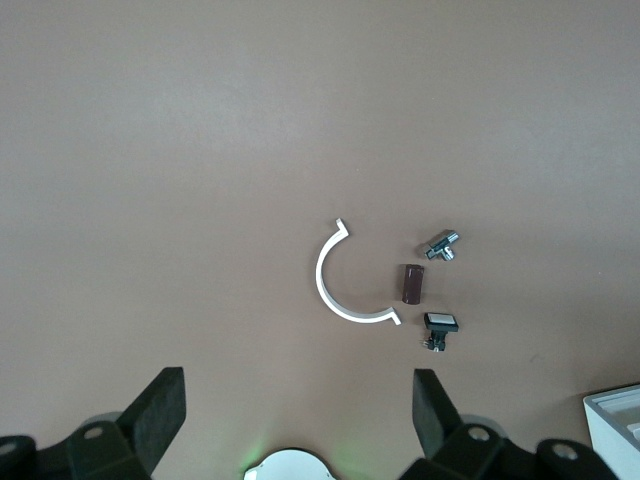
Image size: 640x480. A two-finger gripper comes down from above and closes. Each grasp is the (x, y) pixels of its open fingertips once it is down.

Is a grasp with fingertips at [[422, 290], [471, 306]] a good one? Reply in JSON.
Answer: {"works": false, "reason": "misses"}

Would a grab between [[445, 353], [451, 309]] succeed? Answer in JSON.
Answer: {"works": true}

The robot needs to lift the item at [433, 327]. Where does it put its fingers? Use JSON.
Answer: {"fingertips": [[415, 327], [461, 328]]}

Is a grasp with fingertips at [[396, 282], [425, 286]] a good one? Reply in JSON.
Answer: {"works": true}

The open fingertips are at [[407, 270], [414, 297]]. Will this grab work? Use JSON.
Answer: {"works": false, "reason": "too_narrow"}

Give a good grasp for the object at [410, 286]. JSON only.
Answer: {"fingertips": [[397, 281], [425, 283]]}

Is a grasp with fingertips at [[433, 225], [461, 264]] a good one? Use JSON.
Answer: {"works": true}

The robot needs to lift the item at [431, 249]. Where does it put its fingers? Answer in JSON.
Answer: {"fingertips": [[433, 233], [452, 262]]}

